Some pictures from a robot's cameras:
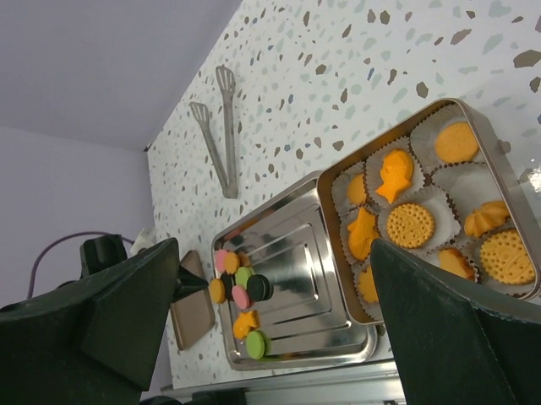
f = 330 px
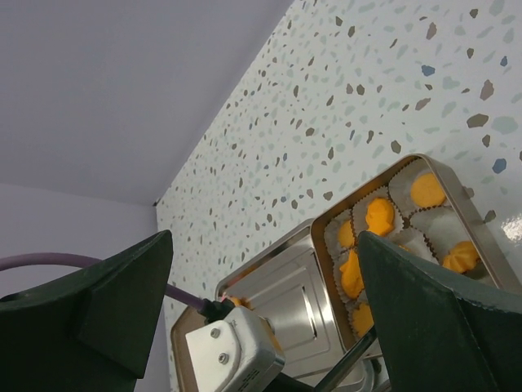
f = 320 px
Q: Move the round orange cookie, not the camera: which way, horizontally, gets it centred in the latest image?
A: Left.
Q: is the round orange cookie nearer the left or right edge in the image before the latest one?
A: Right.
